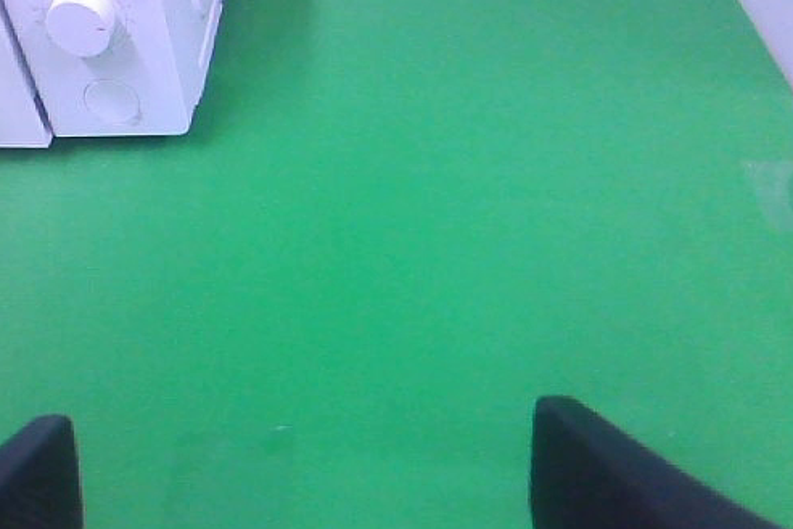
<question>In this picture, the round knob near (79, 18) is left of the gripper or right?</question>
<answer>left</answer>
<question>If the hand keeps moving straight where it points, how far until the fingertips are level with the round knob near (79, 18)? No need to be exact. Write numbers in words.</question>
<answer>fourteen inches</answer>
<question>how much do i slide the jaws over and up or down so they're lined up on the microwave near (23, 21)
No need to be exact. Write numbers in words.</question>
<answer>left by six inches, then up by one inch</answer>
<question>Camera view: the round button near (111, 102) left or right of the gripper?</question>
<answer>left</answer>
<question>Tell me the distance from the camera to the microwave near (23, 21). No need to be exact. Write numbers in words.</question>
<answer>nineteen inches</answer>
